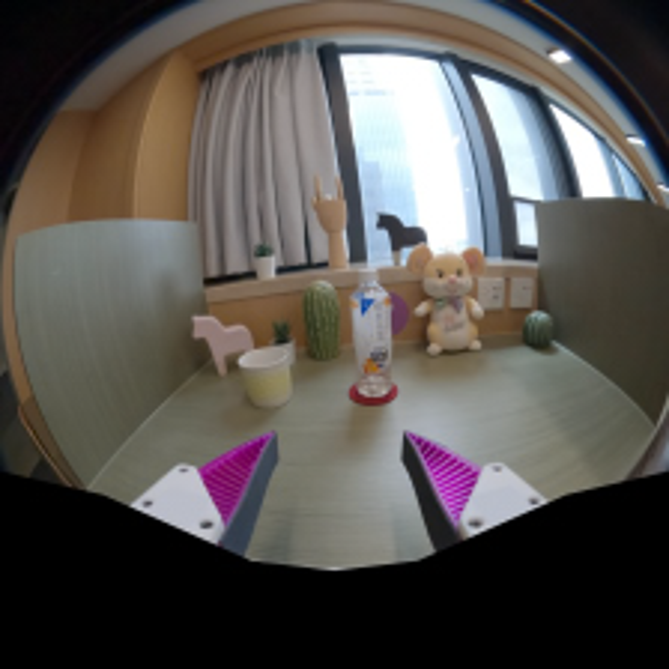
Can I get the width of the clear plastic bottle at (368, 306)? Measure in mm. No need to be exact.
57mm
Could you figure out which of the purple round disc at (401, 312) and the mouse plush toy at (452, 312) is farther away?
the purple round disc
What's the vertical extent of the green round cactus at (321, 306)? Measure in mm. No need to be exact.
171mm
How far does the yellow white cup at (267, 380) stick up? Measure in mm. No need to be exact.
87mm
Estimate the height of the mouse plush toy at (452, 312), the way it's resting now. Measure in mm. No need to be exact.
224mm
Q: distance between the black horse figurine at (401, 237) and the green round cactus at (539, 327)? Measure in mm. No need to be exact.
440mm
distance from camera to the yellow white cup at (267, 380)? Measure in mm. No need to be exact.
422mm
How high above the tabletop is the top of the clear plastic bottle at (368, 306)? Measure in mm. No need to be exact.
205mm
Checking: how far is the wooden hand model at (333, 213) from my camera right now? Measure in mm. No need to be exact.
681mm
